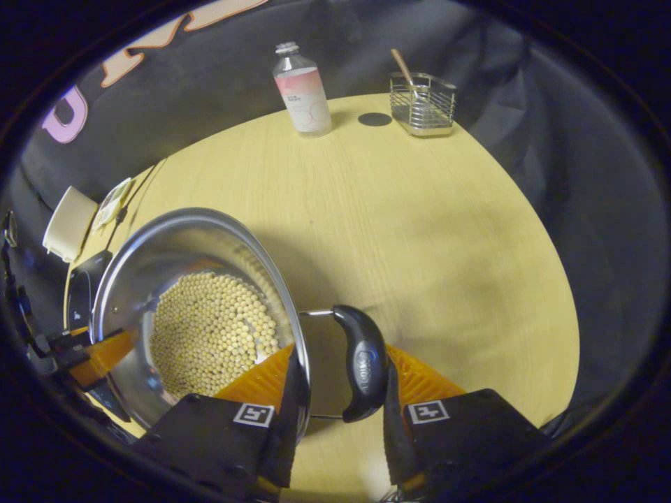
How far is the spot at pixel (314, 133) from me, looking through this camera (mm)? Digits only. 300
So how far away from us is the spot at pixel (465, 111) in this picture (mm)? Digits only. 381
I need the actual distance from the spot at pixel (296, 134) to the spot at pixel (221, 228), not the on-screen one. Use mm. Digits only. 262
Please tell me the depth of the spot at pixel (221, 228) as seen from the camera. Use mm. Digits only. 151
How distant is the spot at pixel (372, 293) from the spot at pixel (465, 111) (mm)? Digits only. 567
